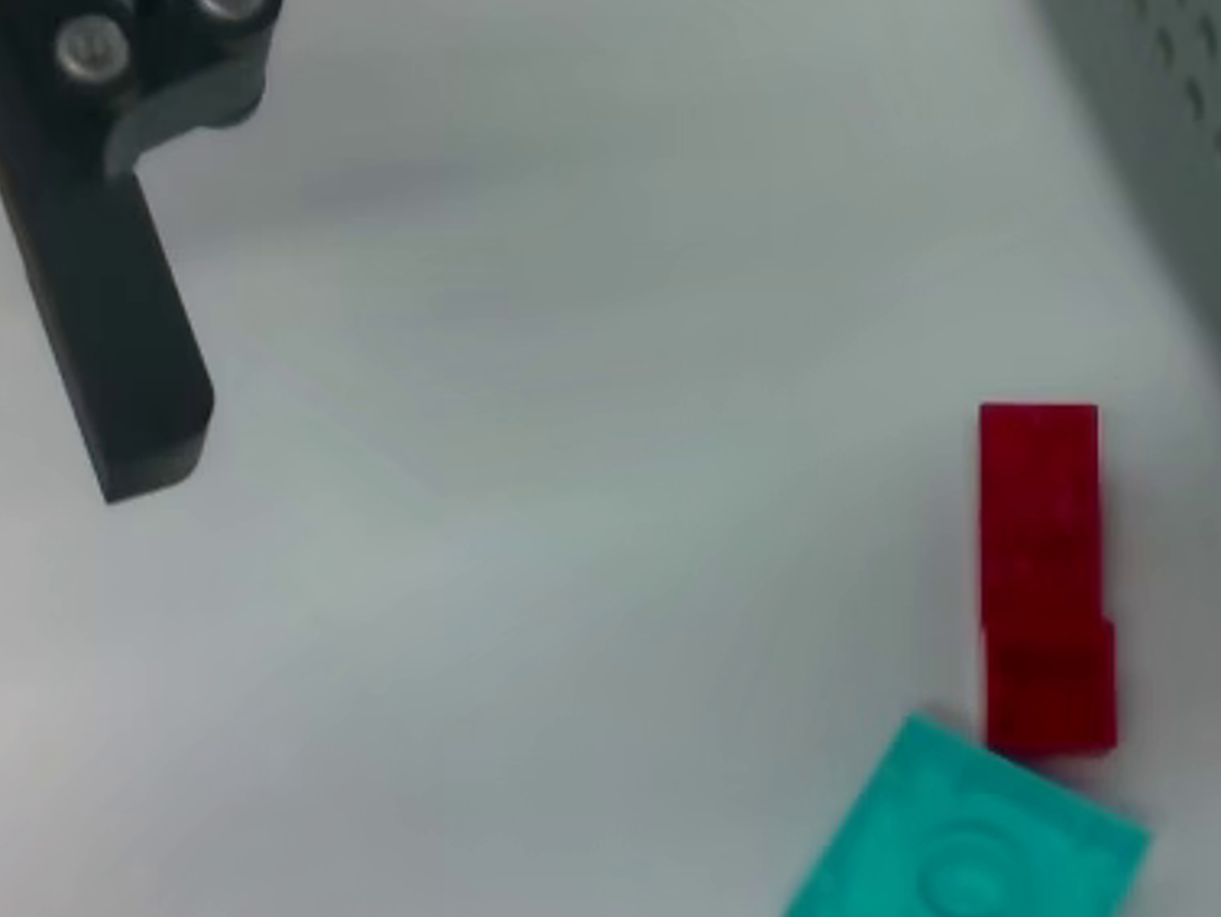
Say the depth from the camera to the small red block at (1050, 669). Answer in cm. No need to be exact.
24 cm
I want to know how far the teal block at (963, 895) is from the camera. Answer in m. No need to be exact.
0.22 m
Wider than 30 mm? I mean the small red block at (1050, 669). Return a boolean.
False
